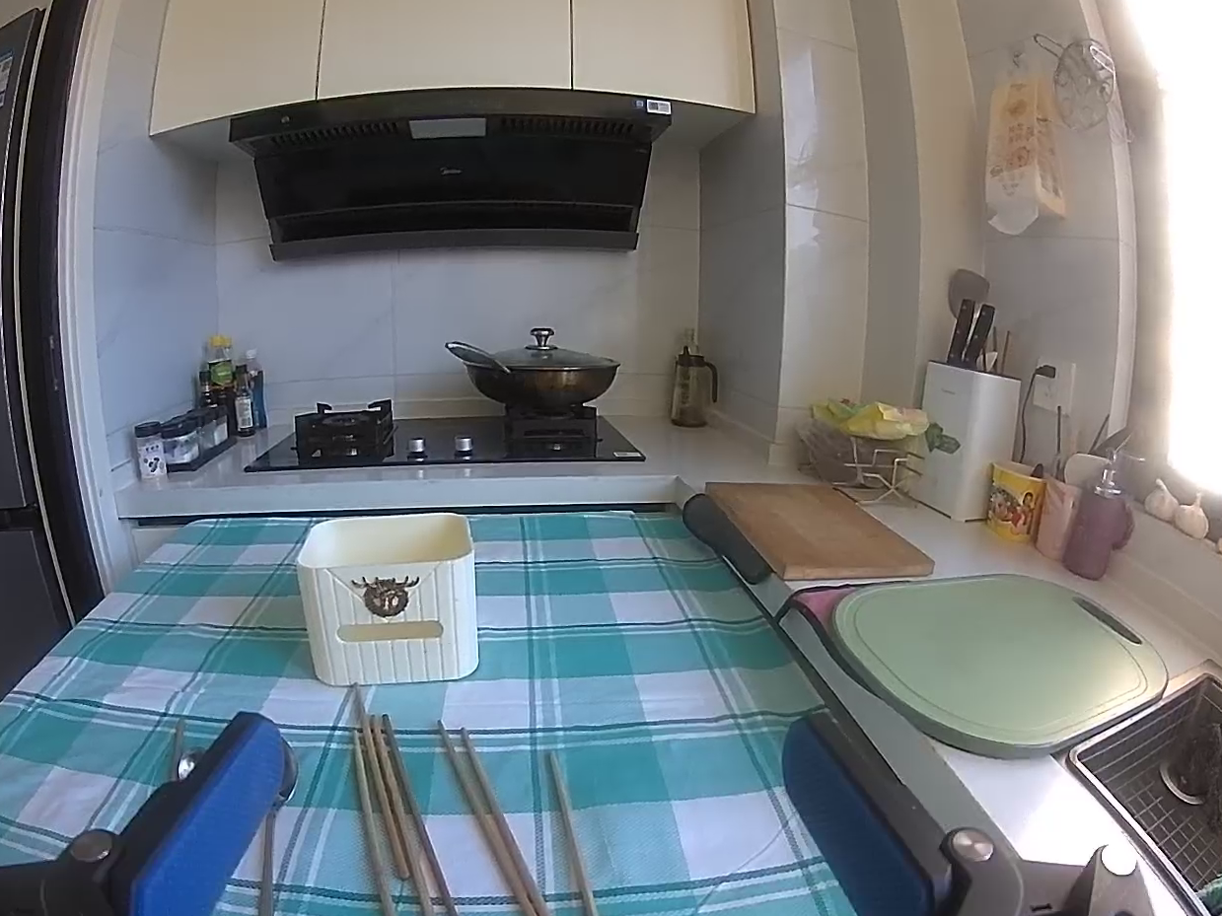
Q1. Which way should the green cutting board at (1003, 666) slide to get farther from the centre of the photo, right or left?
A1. right

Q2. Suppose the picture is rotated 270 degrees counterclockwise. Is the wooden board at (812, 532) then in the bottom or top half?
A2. bottom

